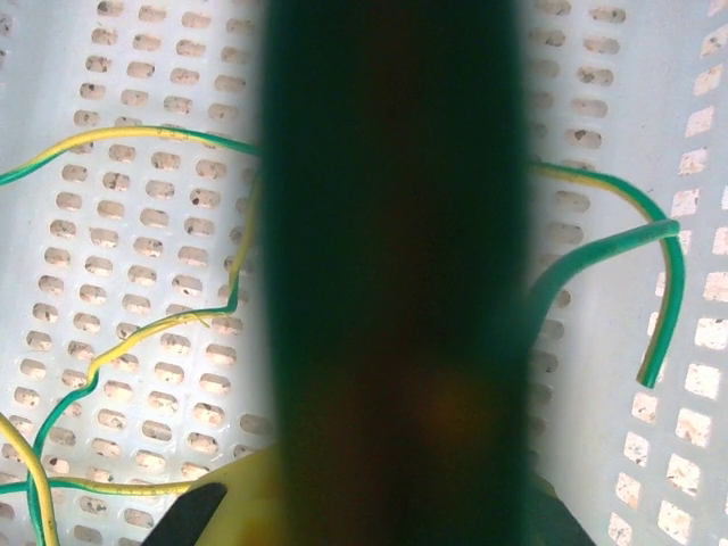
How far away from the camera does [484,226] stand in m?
0.126

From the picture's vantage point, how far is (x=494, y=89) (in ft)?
0.420

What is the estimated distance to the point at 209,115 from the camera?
138mm

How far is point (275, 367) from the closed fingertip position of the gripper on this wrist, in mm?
48

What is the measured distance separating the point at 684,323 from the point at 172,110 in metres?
0.169

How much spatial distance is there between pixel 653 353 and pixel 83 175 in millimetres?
186

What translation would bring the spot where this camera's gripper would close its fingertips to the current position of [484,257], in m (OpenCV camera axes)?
(0.033, -0.038, 0.033)

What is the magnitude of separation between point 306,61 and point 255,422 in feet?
0.361

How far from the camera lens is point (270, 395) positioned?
133 millimetres

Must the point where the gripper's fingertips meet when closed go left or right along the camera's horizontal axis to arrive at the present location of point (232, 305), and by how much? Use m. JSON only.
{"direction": "left", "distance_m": 0.041}

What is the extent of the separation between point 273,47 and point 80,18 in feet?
0.223

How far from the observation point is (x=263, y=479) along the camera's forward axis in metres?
0.065

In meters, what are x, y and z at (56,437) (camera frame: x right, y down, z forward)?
(-0.099, 0.053, 0.140)

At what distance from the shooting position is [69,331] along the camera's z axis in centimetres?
14.1

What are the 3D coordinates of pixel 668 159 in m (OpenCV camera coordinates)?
(0.090, -0.033, 0.130)

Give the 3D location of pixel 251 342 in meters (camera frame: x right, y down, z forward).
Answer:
(-0.034, 0.021, 0.134)

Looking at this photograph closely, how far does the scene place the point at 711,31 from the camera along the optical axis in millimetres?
129

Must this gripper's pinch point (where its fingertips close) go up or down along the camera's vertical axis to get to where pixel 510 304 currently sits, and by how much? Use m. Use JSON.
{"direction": "up", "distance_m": 0.025}

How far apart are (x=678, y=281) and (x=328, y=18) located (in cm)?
13.0

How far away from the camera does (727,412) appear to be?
0.416ft

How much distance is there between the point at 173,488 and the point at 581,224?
14.6 centimetres

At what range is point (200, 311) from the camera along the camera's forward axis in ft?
0.448
